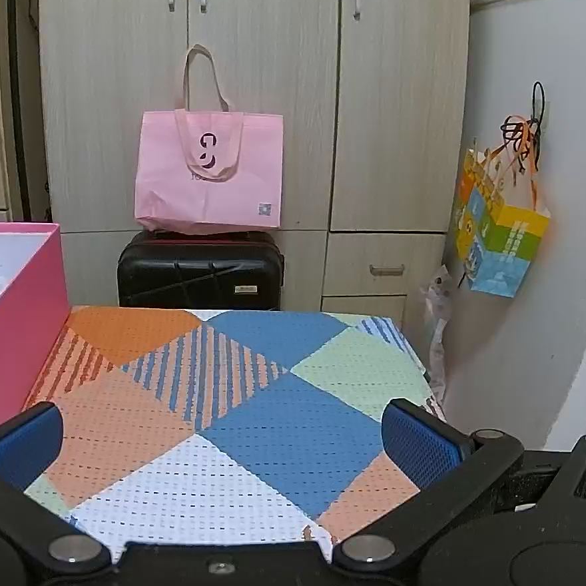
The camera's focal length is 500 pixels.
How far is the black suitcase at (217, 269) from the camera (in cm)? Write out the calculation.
Actual size ≈ 35.5 cm
Edge pixels: (117, 269), (283, 270)
Size in the image = √((283 − 117)² + (270 − 269)²) = 166 px
Distance from the camera = focal length × actual size ÷ size in the image = 500 × 35.5 ÷ 166 = 106.9 cm
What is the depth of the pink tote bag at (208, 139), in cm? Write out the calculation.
Actual size ≈ 31.2 cm
Edge pixels: (140, 136), (282, 143)
Size in the image = √((282 − 140)² + (143 − 136)²) = 142 px
Distance from the camera = focal length × actual size ÷ size in the image = 500 × 31.2 ÷ 142 = 109.9 cm
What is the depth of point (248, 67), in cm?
106.1
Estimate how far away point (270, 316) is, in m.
0.57
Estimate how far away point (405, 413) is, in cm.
11.6
